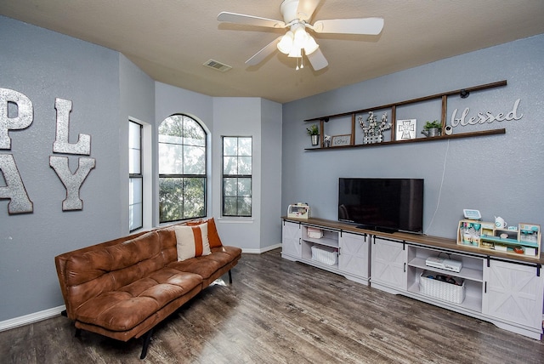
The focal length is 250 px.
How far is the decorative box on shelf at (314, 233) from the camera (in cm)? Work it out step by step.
Edge pixels: (306, 232), (323, 233)
Physical size ~ 26.8 cm
Size in pixels = sqrt((323 - 306)**2 + (233 - 232)**2) = 17 px
Distance = focal length * physical size / size in pixels = 250 * 26.8 / 17 = 394.1 cm
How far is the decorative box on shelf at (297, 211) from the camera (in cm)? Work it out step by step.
Edge pixels: (287, 210), (310, 210)
Physical size ~ 41.3 cm
Size in pixels = 310 - 287 = 23 px
Distance = focal length * physical size / size in pixels = 250 * 41.3 / 23 = 448.9 cm
